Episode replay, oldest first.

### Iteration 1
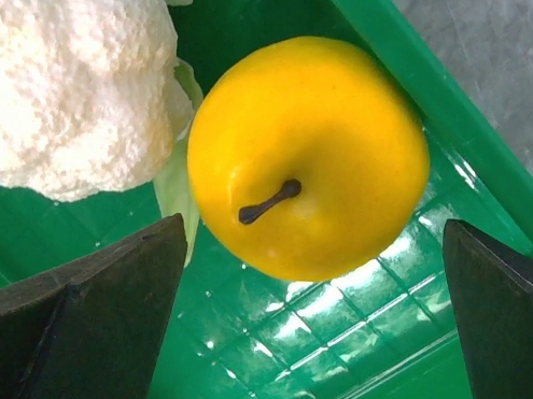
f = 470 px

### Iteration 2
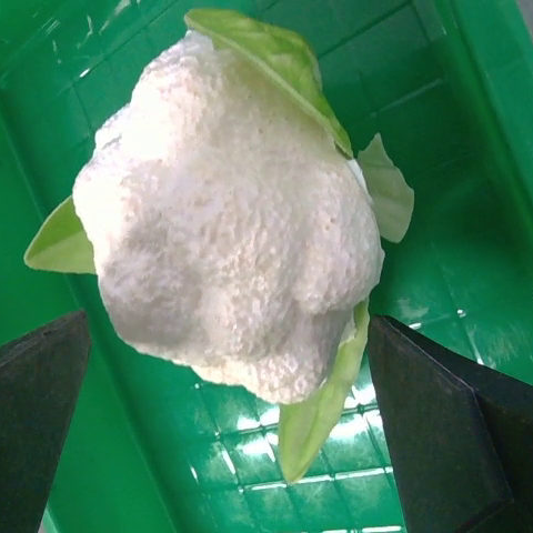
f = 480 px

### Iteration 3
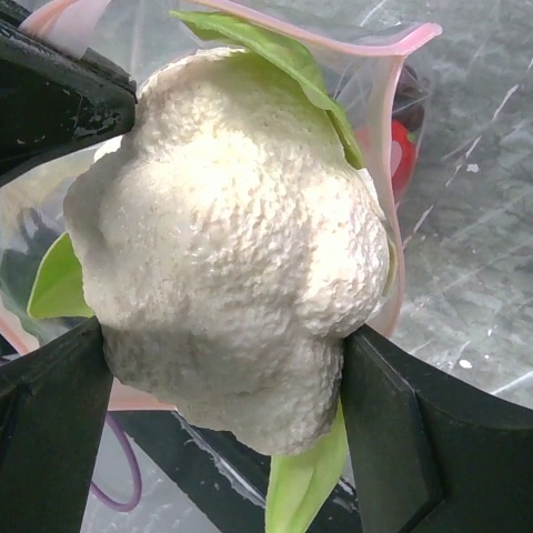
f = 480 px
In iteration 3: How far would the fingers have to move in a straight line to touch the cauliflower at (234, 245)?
0.046m
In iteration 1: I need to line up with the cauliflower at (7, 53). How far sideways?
left: 0.076m
